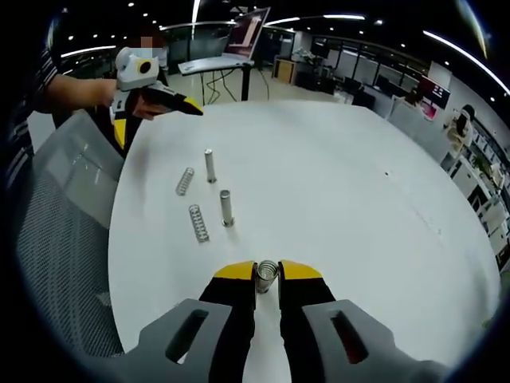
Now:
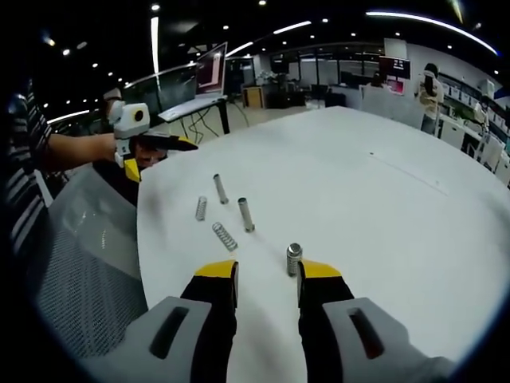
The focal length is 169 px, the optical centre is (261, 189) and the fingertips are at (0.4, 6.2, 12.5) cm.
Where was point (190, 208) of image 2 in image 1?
[175, 178]
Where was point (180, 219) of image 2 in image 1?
[161, 188]
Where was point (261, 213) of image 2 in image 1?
[246, 205]
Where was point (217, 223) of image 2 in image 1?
[196, 206]
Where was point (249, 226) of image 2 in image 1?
[228, 219]
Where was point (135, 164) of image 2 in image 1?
[123, 126]
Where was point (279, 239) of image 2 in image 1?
[256, 243]
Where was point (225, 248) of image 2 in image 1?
[195, 237]
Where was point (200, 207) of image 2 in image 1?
[184, 179]
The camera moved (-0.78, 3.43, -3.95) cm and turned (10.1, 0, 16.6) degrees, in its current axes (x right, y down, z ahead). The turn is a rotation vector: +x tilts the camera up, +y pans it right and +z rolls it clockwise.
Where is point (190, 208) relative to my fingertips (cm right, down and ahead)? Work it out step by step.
Match in image 1: (175, 178)
Lens distortion: small
With the camera's turn undone = (175, 178) rotated by (-10.1, 0, -16.6) degrees = (178, 233)
Parallax in y = 233 - 208 = 25 px
Pixels from centre = 233 - 189 = 44 px
Depth = (focal length · move down - pixels from centre · move ahead) / parallax = (169 · 3.43 - 44 · (-3.95)) / 25 = (579.67 - (-173.8)) / 25 = 753.47 / 25 = 30.1 cm
Right of the camera ≈ -13.4 cm
Down from the camera ≈ 3.6 cm
Offset = (right, down, depth) - fingertips = (-13.4, 3.6, 30.1) - (0.4, 6.2, 12.5) = (-13.8, -2.6, 17.6) cm
Would closing now pinch that exact spot? no
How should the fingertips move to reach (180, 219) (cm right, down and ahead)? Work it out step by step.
Match in image 1: (161, 188)
Lens distortion: large, but it mostly cancels out here
With the camera's turn undone = (161, 188) rotated by (-10.1, 0, -16.6) degrees = (166, 247)
Parallax in y = 247 - 219 = 28 px
Pixels from centre = 247 - 189 = 58 px
Depth = (focal length · move down - pixels from centre · move ahead) / parallax = (169 · 3.43 - 58 · (-3.95)) / 28 = (579.67 - (-229.1)) / 28 = 808.77 / 28 = 28.9 cm
Right of the camera ≈ -15.2 cm
Down from the camera ≈ 5.6 cm
Offset = (right, down, depth) - fingertips = (-15.2, 5.6, 28.9) - (0.4, 6.2, 12.5) = (-15.6, -0.6, 16.4) cm
Would closing now pinch that exact spot? no
